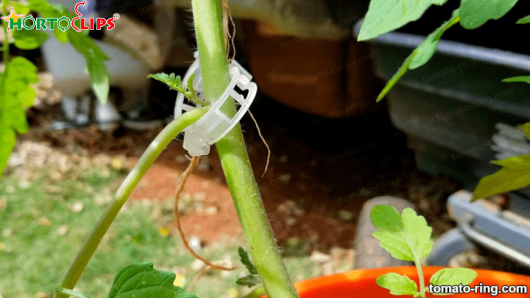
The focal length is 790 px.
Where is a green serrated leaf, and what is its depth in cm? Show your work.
Pixel: (419, 55)
Edges: (376, 101), (458, 13)
Size in the image = √((458 − 376)² + (101 − 13)²) = 120 px
True size ≈ 4.1 cm
Distance from the camera = focal length × true size / size in the image = 790 × 4.1 / 120 = 27.0 cm
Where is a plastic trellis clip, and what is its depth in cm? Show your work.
Pixel: (215, 115)
Edges: (188, 151), (241, 66)
Size in the image = √((241 − 188)² + (151 − 66)²) = 100 px
True size ≈ 3.3 cm
Distance from the camera = focal length × true size / size in the image = 790 × 3.3 / 100 = 26.1 cm
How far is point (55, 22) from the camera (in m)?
0.326
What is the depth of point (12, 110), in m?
0.324
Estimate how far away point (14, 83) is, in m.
0.327
